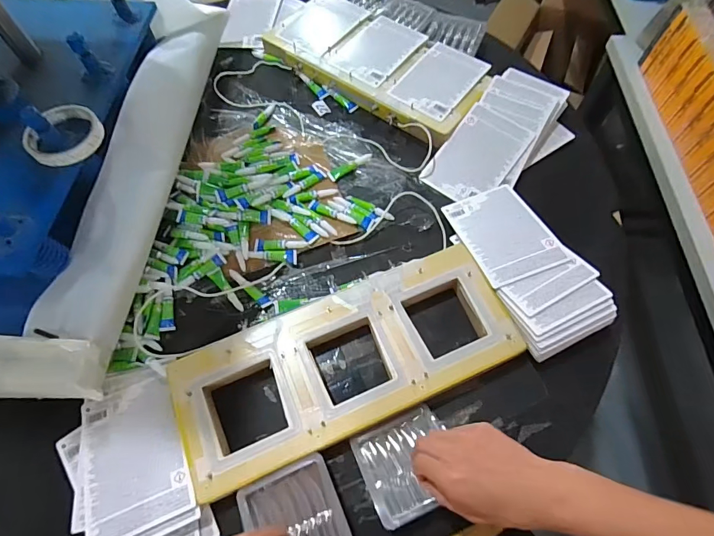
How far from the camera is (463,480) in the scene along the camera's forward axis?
334 millimetres

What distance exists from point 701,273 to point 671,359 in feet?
2.90

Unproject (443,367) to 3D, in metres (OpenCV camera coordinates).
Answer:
(0.107, 0.123, 0.496)

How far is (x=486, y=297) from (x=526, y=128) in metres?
0.31

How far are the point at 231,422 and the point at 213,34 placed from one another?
0.66 m

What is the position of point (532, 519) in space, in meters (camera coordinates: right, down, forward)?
(0.141, 0.203, 0.323)

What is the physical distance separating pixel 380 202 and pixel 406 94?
0.679ft

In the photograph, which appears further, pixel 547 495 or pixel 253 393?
pixel 253 393

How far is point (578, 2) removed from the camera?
1.33 meters

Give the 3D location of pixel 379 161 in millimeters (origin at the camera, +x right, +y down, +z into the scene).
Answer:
(38, -181, 679)

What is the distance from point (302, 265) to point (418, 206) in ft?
0.68

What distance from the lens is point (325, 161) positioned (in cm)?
67.3

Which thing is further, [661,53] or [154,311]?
[661,53]

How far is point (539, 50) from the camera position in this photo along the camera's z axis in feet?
4.92

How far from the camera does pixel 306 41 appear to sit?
76.3cm

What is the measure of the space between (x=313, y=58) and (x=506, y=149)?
39.0cm

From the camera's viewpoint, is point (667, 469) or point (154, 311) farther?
point (667, 469)

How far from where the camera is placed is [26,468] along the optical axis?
0.56 metres

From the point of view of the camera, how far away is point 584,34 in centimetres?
132.4

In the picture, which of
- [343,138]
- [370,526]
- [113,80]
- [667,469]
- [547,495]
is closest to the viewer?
[547,495]

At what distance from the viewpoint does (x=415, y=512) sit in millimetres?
425

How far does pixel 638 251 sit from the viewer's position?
129.0 cm

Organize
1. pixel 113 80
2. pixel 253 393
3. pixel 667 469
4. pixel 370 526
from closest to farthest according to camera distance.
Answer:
pixel 370 526 < pixel 253 393 < pixel 113 80 < pixel 667 469
